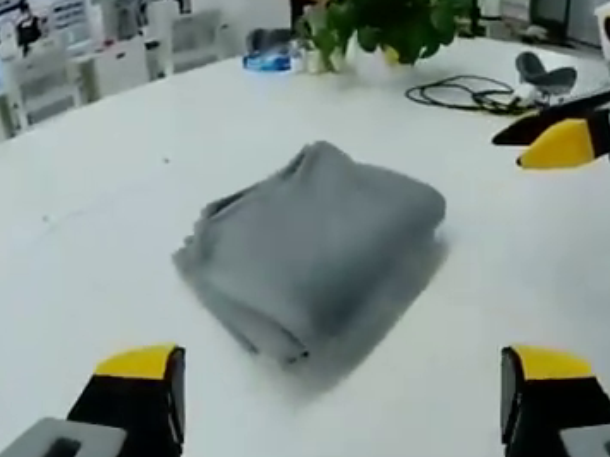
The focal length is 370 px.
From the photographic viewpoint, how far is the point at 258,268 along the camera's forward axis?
0.28 m

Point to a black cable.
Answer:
[466, 91]

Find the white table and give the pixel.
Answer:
[45,232]

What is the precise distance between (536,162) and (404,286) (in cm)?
14.0

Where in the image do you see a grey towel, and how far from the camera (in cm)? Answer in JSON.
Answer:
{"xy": [311, 249], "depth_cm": 28.0}

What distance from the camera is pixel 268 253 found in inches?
11.33

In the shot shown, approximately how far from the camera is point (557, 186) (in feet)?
1.23

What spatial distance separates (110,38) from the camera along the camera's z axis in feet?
8.97

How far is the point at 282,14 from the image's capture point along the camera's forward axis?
9.618 feet

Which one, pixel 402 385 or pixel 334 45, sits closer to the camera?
pixel 402 385

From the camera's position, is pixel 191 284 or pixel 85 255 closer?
pixel 191 284

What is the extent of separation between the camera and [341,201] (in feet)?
1.02

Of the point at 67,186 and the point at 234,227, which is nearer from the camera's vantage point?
the point at 234,227

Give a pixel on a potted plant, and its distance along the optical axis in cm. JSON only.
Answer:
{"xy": [397, 0], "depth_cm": 60.4}

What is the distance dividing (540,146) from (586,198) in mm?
238

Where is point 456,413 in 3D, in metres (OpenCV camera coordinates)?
(0.087, 0.117, 0.189)

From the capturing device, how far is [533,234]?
1.022ft

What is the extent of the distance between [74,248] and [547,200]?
21.36 inches

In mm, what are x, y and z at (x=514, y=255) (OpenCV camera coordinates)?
(189, 29, 293)

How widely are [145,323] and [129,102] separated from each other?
2.420ft

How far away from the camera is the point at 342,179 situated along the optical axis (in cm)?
33.0
